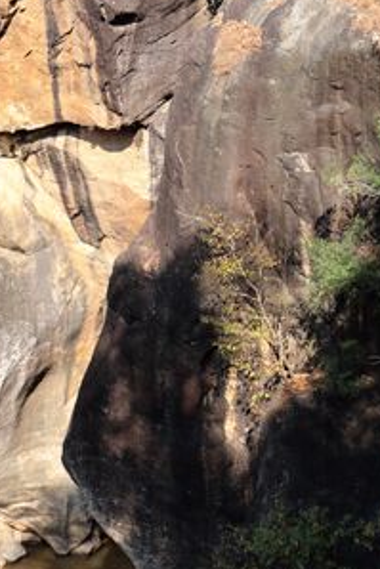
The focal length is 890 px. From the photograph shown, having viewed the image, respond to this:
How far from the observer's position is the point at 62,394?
21.0 metres

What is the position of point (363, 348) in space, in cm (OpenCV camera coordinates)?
(269, 97, 1401)

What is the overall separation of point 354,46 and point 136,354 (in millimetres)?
6952

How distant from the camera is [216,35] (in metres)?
16.6

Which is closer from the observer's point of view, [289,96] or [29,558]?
[289,96]

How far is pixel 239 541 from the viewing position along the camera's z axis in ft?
42.9

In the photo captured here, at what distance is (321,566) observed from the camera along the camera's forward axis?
38.4 ft

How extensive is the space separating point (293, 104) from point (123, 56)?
6.15m

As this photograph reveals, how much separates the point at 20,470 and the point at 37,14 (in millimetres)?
10287

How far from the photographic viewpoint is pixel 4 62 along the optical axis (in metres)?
21.4

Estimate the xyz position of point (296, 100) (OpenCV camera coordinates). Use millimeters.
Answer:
(1846, -3172, 15147)

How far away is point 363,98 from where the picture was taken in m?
14.4

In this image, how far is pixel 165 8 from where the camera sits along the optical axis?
20.1 metres

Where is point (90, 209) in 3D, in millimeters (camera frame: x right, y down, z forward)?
(-2411, -1846, 21849)

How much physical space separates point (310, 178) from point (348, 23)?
2.72m

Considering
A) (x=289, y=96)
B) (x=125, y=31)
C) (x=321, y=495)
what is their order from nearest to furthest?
(x=321, y=495) < (x=289, y=96) < (x=125, y=31)

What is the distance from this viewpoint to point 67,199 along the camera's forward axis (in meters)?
22.0

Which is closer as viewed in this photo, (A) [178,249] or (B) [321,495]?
(B) [321,495]

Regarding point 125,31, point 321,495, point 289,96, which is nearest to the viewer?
point 321,495

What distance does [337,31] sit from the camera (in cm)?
1476

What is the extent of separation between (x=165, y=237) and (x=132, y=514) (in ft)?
16.6

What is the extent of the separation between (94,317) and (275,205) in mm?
7086

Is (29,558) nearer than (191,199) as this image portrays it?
No
